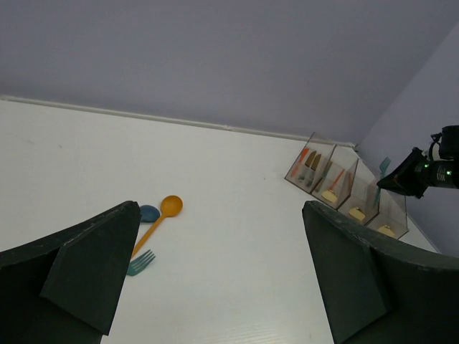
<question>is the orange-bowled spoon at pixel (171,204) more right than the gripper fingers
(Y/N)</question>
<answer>N</answer>
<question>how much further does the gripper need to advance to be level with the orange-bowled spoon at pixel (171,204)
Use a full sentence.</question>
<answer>For the fingertips to be even with the orange-bowled spoon at pixel (171,204), the arm must advance 216 millimeters.</answer>
